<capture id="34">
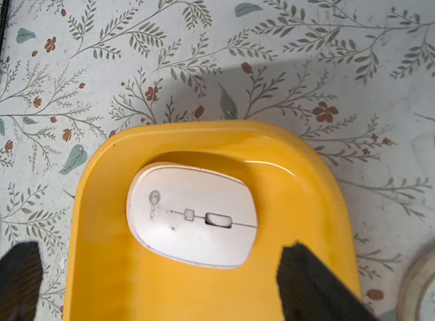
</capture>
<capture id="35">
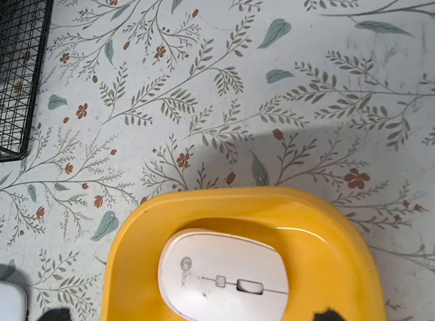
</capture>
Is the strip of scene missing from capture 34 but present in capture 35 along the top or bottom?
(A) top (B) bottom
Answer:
(A)
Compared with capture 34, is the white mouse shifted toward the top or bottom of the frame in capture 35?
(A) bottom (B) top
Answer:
(A)
